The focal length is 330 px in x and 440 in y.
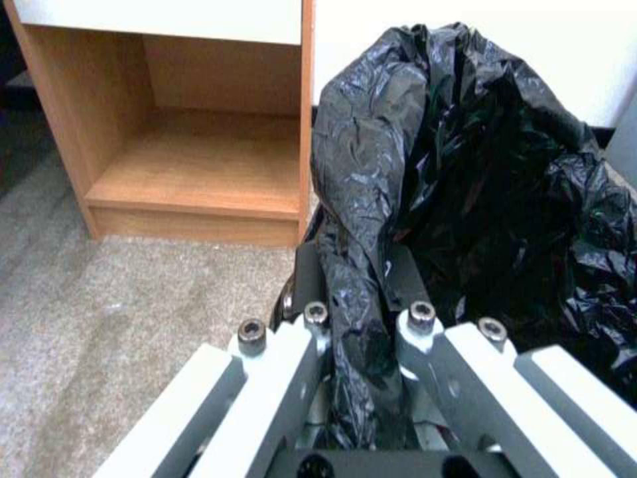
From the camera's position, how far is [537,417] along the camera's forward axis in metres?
0.062

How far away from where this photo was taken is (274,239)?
602mm

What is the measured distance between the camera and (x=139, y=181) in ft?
1.934

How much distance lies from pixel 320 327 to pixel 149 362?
44.8 cm

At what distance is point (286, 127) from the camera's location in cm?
74.4

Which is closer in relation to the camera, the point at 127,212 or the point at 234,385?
the point at 234,385

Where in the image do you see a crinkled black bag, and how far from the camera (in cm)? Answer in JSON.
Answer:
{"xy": [477, 198], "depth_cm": 17.6}

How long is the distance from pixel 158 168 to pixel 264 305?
0.292 m

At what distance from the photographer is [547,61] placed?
807 mm

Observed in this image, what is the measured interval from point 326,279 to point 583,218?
5.96 inches

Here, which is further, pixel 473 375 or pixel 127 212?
pixel 127 212

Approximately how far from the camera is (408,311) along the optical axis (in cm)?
10.1

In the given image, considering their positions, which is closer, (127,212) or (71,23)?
(71,23)

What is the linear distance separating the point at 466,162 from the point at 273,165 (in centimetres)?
51.2

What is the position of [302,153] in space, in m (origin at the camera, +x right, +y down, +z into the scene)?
(-0.023, -0.098, 0.509)

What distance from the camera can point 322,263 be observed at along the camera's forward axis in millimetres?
111

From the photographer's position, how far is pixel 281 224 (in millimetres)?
582

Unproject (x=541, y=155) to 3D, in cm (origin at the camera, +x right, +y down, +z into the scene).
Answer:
(11.4, -3.1, 16.4)
